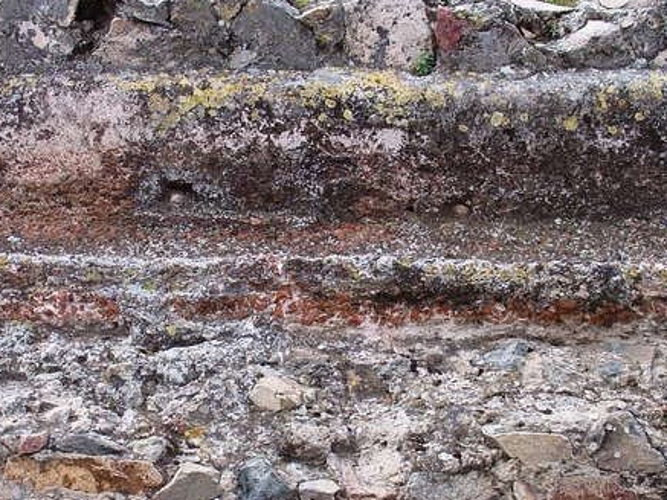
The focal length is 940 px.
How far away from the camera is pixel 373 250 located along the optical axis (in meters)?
2.27

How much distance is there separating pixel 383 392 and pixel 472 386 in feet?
0.62

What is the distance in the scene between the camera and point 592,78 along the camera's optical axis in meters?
2.40

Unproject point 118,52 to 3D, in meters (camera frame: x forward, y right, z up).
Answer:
(2.42, -0.55, 0.51)

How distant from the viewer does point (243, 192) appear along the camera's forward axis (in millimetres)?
2360

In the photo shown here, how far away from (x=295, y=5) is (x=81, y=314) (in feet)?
3.28

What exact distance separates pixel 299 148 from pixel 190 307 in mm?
500

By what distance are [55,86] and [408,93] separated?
0.88 meters

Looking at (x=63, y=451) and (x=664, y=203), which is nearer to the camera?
(x=63, y=451)

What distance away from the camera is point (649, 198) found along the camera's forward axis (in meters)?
2.37

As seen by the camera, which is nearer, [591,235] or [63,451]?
[63,451]

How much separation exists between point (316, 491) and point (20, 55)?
1355 mm

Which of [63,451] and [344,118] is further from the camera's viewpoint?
[344,118]

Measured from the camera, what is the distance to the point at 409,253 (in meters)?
2.24

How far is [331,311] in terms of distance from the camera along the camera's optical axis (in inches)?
84.7

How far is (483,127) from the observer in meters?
2.35

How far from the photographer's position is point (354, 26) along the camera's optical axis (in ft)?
8.04

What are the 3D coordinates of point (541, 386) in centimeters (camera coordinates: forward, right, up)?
(204, 44, -29)

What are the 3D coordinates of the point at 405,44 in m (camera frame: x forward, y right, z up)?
(2.44, 0.18, 0.51)

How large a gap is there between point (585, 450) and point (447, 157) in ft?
2.61

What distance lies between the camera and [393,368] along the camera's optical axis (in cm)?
208
